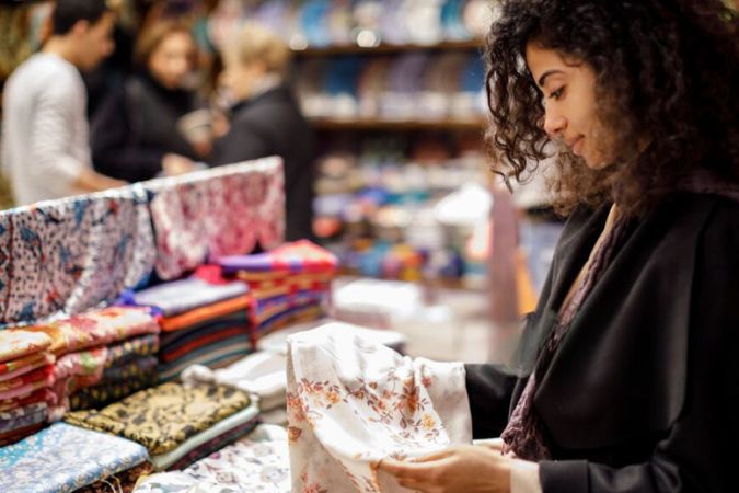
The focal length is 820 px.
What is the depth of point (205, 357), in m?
2.15
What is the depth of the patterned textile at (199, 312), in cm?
207.2
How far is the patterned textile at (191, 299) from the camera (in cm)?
210.2
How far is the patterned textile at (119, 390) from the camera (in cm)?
185.2
